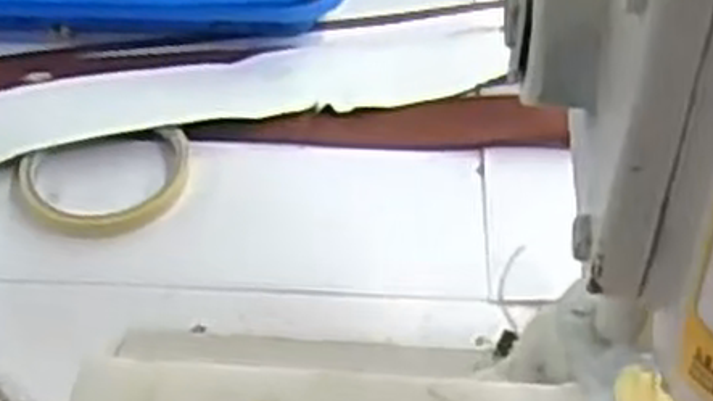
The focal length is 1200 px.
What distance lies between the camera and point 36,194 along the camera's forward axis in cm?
59.9

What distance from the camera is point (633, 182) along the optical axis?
0.249 m

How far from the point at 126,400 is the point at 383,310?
0.498 ft

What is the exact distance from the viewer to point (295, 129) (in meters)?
0.635

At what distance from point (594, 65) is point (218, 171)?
1.243 feet

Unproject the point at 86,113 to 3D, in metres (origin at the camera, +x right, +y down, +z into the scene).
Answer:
(-0.146, -0.047, 0.636)

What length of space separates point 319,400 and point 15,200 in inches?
8.98

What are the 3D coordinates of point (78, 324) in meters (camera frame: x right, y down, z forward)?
(-0.132, 0.059, 0.560)

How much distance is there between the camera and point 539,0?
259mm

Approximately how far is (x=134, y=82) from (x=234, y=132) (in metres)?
0.069

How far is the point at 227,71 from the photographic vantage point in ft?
2.182

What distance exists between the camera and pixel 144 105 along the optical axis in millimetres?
641

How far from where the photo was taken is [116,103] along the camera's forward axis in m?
0.642

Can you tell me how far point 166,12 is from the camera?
0.675 metres

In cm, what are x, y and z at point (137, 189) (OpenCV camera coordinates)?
(-11.2, -0.6, 60.9)

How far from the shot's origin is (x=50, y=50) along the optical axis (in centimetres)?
68.8

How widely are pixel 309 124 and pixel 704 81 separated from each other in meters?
0.416

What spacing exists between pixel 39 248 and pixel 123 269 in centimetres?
4.3
